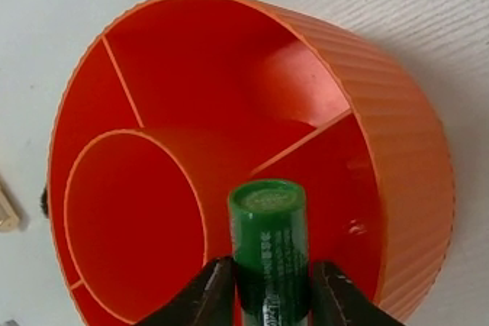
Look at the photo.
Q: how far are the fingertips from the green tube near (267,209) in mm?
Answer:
26 millimeters
